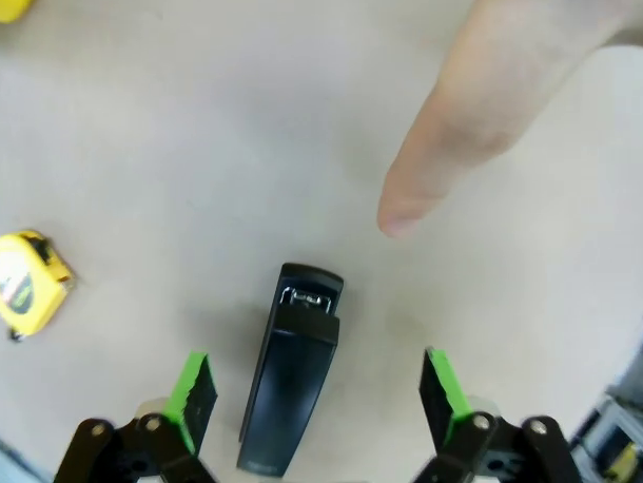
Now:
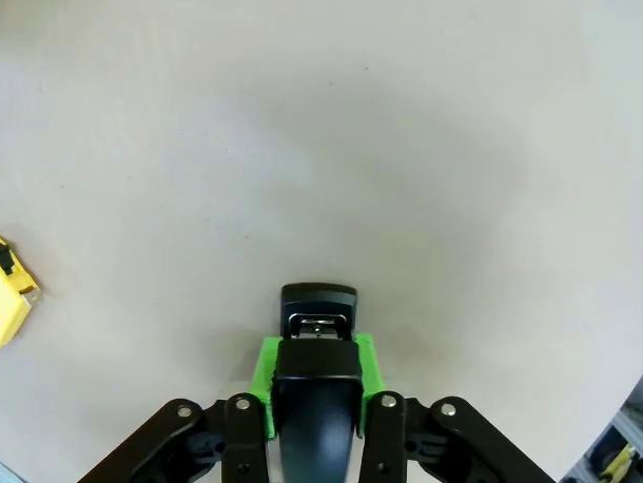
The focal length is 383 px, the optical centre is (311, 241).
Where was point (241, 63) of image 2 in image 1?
[252, 86]
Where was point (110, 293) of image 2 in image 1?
[138, 281]
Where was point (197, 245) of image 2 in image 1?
[216, 238]
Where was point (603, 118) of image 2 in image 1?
[569, 124]
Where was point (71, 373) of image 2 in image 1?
[99, 356]
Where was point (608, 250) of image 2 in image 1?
[578, 242]
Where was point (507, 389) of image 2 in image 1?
[489, 368]
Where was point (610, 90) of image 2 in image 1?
[577, 98]
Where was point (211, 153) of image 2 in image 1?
[228, 161]
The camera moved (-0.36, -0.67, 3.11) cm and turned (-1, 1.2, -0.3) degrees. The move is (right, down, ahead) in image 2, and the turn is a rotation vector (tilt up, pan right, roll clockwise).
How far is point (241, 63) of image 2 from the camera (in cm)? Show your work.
Same point in image 1: (252, 86)
Lens distortion: too large to triangulate
Depth by eye ≈ 14.1 cm
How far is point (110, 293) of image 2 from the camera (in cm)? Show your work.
Same point in image 1: (138, 281)
Lens distortion: too large to triangulate
Depth by eye ≈ 16.7 cm
